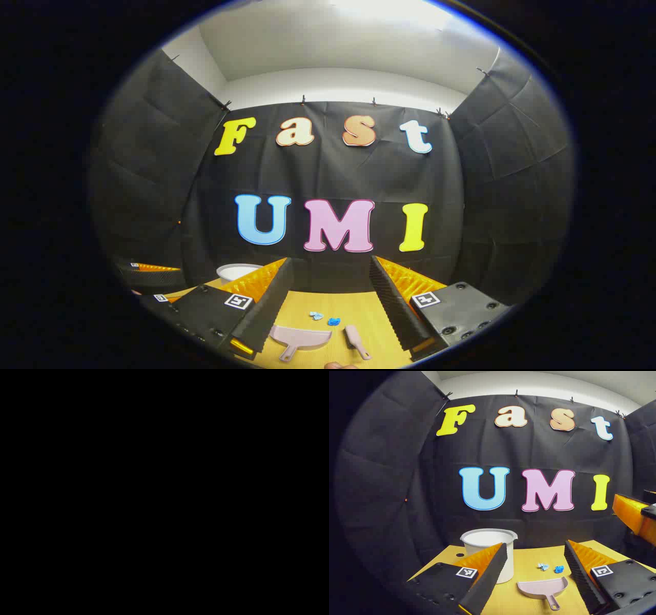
**Question:** How much distance lies between pixel <426, 471> and the yellow wooden desktop at <524, 568>, point to point, in m? Just the number.
**Answer:** 0.969

**Question:** Could you figure out which of pixel <450, 422> and the yellow wooden desktop at <524, 568> is farther away?
**Answer:** pixel <450, 422>

**Question:** For this image, is pixel <602, 540> less than 1.3 metres away from the camera?
**Answer:** yes

**Question:** distance from camera to pixel <640, 486>, in m? Just the number.
**Answer:** 0.532

